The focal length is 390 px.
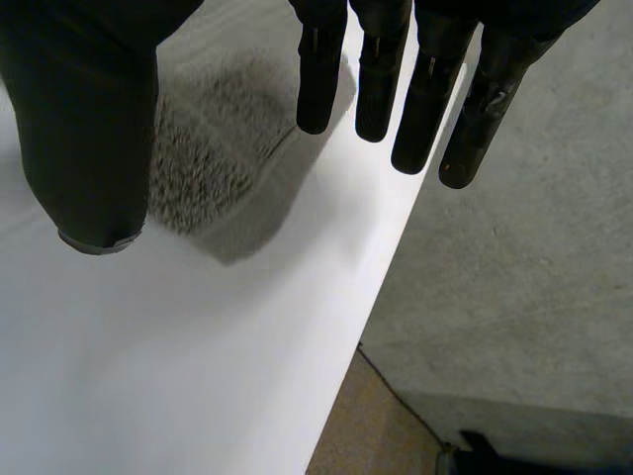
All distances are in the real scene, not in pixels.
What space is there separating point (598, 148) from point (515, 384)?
0.652m

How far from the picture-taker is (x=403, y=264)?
911 mm

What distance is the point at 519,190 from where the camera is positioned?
2.291 feet

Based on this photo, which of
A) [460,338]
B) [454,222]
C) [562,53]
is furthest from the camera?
[460,338]

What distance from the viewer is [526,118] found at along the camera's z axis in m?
0.626

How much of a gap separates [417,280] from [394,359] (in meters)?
0.333

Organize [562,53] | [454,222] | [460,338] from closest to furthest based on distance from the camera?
[562,53] < [454,222] < [460,338]

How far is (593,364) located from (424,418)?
564 millimetres

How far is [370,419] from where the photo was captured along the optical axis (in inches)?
43.84

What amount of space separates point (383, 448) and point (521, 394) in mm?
414

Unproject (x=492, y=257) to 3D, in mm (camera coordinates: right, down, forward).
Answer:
(371, 49, 804)

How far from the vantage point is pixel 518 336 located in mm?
898

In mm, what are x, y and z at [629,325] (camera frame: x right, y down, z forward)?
(629, 180, 767)

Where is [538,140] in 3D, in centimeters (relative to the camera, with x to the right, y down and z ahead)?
(37.2, -15.5, 63.7)

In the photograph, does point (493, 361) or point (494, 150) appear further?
point (493, 361)

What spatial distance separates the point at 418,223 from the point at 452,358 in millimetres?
436

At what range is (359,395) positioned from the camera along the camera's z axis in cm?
110.3

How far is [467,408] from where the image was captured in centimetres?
113.3

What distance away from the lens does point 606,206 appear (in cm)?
65.5

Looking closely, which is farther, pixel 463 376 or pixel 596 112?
pixel 463 376

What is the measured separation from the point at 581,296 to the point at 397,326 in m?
0.431

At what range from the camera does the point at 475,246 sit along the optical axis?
0.803 m

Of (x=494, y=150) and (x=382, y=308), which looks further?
(x=382, y=308)
